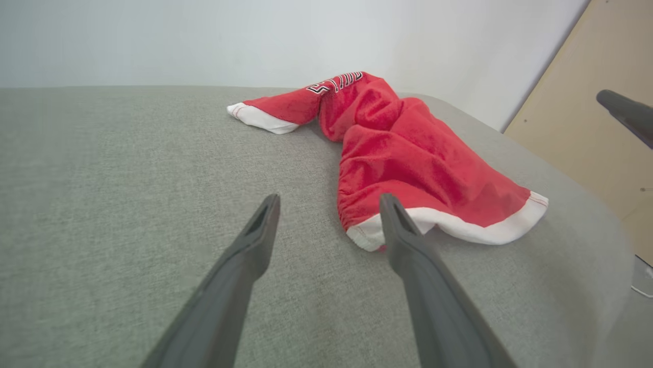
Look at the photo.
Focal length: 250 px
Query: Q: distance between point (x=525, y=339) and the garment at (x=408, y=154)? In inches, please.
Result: about 6.3 inches
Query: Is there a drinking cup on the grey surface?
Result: No, there is no cup on the grey surface.
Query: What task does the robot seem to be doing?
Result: Handling or folding clothing
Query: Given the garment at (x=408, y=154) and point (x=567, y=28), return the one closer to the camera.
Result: the garment at (x=408, y=154)
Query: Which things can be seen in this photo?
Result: A crumpled red garment with white trim, a grey fabric-like surface, dark gripper fingers, a pale wall and a tan panel are in view.
